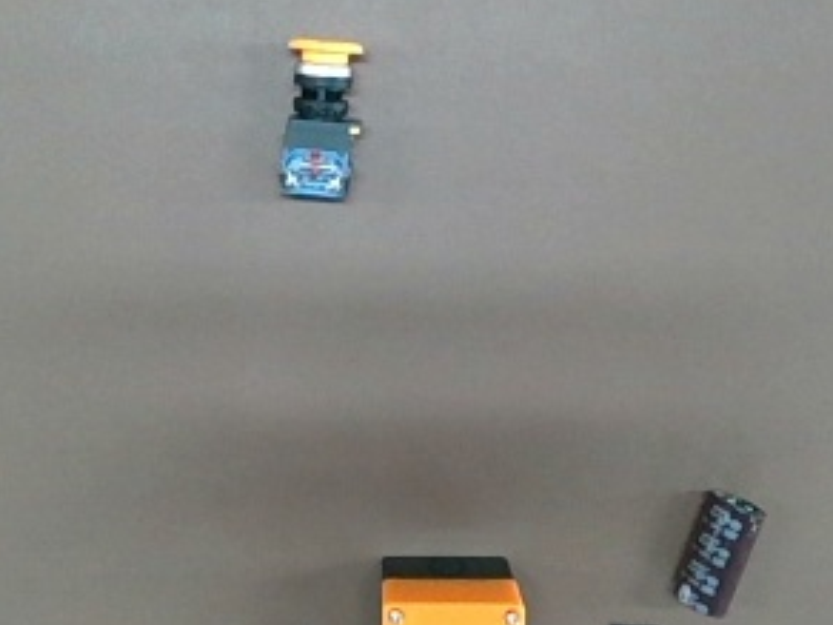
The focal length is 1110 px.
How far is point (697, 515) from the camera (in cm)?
61.0
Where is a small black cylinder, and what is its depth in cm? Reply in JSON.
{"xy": [720, 555], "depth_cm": 58.6}
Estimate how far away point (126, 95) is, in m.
0.582
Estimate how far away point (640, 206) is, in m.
0.590
